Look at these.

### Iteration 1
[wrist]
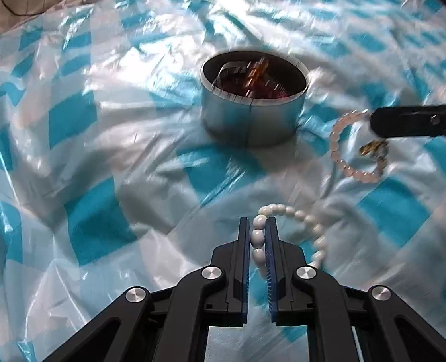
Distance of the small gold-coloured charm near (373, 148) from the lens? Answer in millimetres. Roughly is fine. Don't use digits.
One hundred twenty-nine millimetres
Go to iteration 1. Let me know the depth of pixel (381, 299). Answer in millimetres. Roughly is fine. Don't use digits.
Fifty-nine millimetres

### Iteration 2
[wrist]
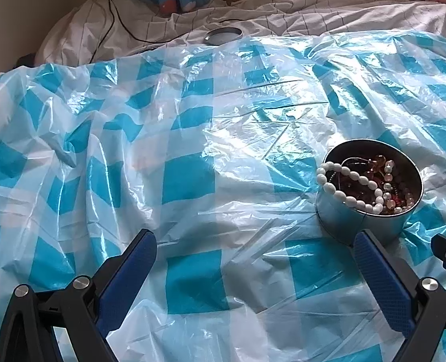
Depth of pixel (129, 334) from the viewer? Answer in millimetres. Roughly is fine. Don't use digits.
One hundred fifty-six millimetres
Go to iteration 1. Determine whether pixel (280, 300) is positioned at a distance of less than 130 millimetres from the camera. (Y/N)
Y
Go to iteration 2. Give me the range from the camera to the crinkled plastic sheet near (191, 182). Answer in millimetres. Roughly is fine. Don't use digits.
Two hundred forty-three millimetres
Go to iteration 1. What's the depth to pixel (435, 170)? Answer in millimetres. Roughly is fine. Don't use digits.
One hundred seventy-two millimetres
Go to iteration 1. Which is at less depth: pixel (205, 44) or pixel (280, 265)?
Pixel (280, 265)
